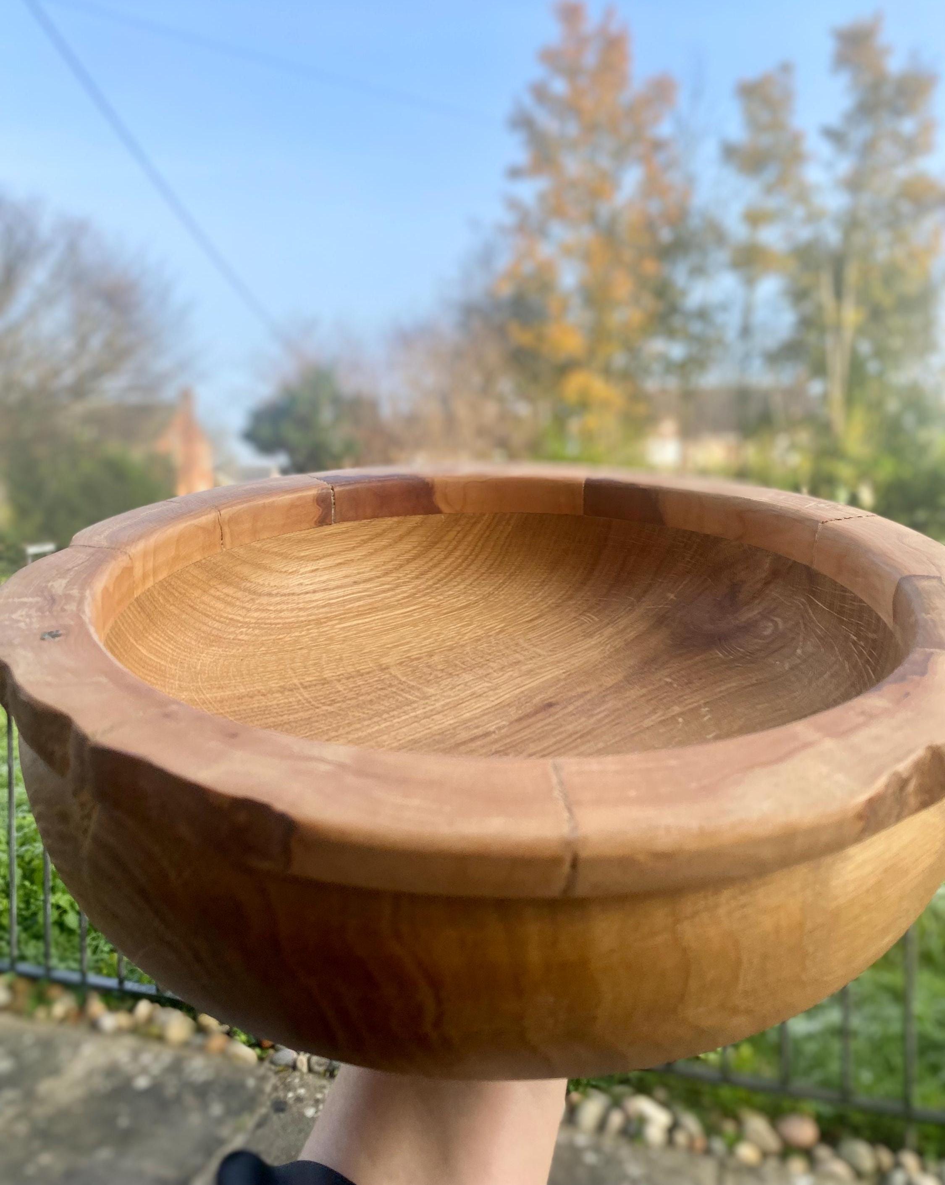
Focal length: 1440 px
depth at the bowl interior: 19 inches
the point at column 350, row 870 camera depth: 16 inches
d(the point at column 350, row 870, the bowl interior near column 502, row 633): 4 inches
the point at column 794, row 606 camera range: 19 inches
